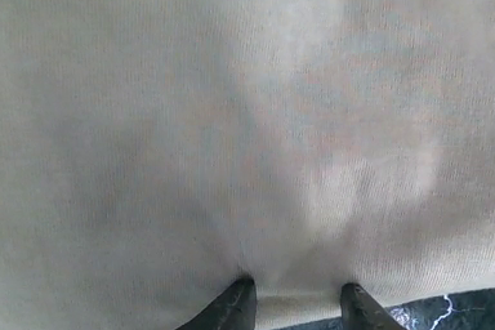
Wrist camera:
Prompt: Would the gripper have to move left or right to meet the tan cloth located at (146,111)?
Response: Left.

